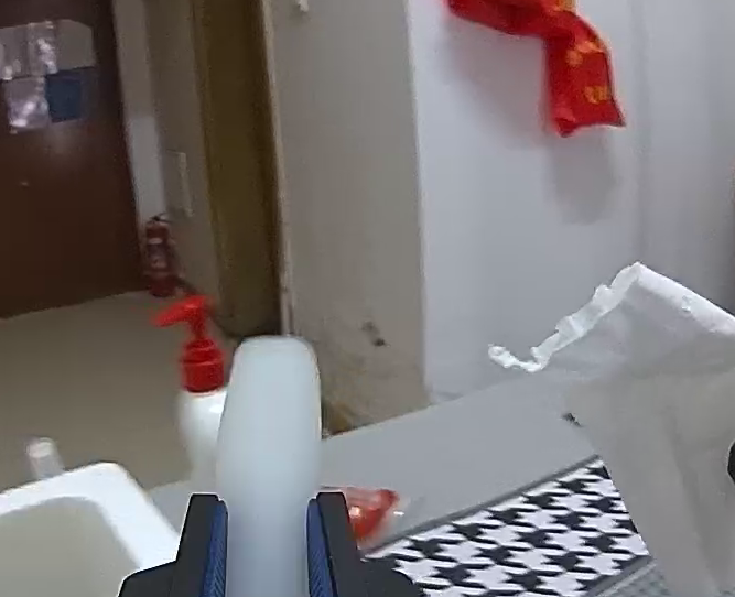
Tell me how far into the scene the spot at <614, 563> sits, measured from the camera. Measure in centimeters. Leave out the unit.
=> 42.9
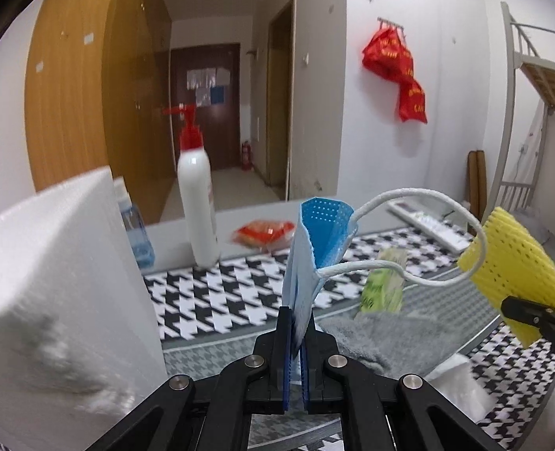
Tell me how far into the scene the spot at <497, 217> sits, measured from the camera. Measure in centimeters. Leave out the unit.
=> 13.9
